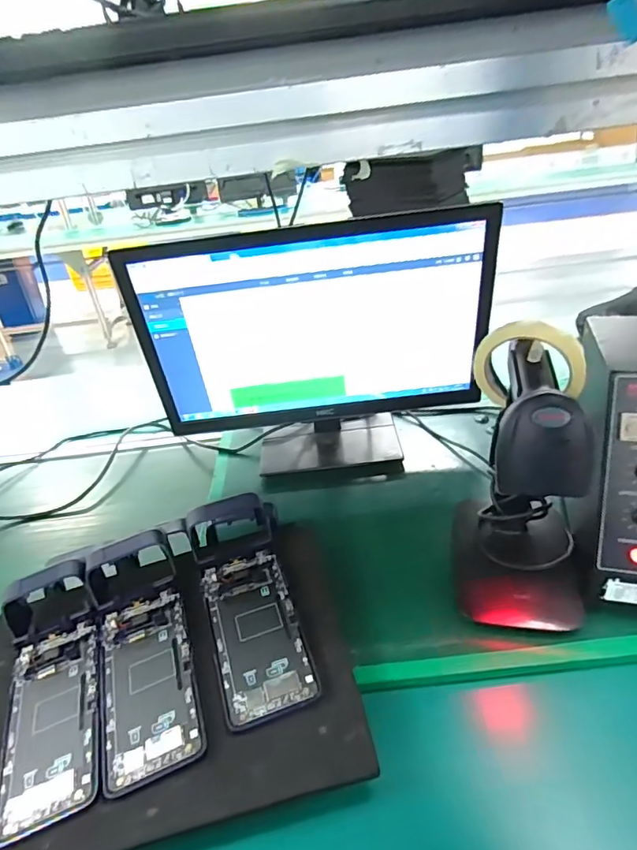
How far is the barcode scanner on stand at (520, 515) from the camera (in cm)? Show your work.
Endpoints: (535, 321), (515, 628)
Actual span: about 29.2 cm
Span in pixels = sqrt((535 - 515)^2 + (628 - 321)^2) = 308 px
Focal length: about 510 px
Distance from the camera = focal length * actual span / span in pixels = 510 * 29.2 / 308 = 48.4 cm
